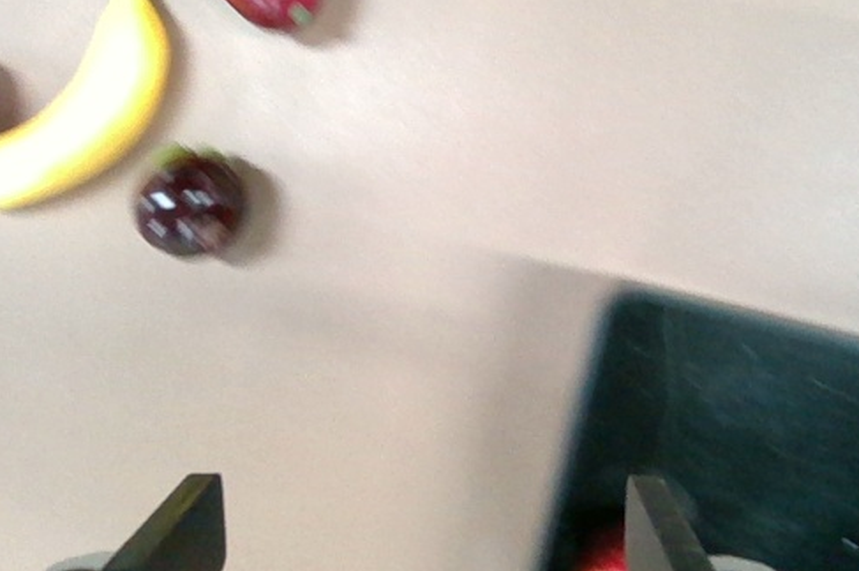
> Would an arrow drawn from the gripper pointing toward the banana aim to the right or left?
Left.
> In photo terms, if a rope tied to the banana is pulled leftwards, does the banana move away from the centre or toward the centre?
Away from the centre.
